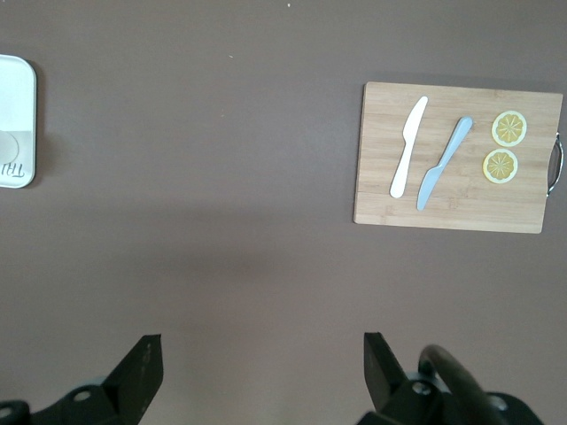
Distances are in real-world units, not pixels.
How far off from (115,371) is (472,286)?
0.654 meters

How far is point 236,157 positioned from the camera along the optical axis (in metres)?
0.599

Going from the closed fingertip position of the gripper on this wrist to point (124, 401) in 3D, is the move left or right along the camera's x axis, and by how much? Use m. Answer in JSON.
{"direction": "left", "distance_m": 0.044}

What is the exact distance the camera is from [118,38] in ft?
1.881

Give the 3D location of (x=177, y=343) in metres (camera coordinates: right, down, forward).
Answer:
(-0.202, 0.243, 0.640)

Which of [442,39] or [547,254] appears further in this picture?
[547,254]

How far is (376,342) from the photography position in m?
0.133

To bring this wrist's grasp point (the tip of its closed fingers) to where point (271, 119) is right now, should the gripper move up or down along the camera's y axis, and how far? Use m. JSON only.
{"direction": "up", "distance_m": 0.223}

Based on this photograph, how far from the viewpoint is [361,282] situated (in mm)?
626

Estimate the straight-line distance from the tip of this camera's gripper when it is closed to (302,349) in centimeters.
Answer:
51.8

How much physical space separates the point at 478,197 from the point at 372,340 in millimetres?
546

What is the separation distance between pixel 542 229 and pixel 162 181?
27.02 inches

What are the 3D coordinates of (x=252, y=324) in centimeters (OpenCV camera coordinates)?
(-6.2, 20.5, 63.6)

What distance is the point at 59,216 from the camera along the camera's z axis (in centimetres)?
61.1

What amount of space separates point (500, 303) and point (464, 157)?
0.926 ft

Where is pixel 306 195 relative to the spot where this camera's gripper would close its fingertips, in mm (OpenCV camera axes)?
(49, -93, 443)

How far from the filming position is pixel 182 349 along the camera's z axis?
642mm

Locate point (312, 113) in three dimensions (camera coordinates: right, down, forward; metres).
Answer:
(0.046, -0.172, 0.589)

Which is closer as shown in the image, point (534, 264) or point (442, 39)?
point (442, 39)

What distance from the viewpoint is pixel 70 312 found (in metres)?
0.634

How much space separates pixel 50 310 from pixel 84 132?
336mm

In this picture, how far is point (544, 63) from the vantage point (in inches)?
22.71

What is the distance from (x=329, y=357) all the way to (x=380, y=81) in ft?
1.664

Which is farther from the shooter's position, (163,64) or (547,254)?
(547,254)

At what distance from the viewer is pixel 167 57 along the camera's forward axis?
57.8cm
